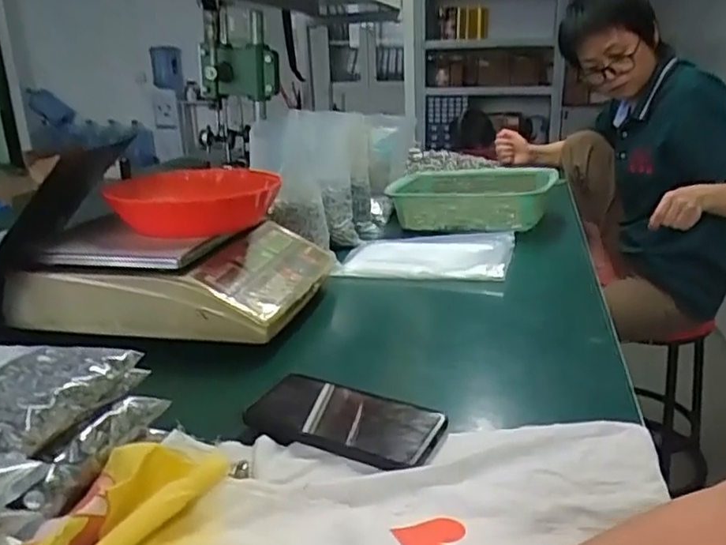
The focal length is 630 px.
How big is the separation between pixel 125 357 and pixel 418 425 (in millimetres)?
236

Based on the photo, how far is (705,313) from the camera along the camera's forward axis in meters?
1.378

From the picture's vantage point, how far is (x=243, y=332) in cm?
67.6

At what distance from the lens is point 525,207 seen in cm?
105.5

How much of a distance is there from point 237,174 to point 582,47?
3.167 feet

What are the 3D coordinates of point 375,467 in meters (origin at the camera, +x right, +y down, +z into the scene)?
(0.009, 0.148, 0.481)

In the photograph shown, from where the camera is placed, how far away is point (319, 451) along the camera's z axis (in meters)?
0.509

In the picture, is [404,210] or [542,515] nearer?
[542,515]

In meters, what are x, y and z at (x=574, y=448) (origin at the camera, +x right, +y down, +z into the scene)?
(0.165, 0.137, 0.488)

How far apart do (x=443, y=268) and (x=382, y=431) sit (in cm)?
42.5

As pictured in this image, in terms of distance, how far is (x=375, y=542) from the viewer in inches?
16.04

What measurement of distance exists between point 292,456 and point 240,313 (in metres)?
0.212

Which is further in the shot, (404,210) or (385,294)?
(404,210)

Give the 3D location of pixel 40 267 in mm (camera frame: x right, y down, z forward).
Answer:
(-351, -6, 705)

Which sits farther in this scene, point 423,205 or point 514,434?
point 423,205

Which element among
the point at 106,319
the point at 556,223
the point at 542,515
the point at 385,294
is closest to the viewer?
the point at 542,515

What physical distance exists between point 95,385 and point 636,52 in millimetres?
1161

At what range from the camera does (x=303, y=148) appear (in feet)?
3.416

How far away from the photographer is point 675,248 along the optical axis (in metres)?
1.365

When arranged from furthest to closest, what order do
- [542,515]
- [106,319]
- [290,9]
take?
[290,9] → [106,319] → [542,515]

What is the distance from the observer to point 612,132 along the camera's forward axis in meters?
1.423

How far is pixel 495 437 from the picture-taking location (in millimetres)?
499

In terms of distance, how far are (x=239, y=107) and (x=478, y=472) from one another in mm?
1281
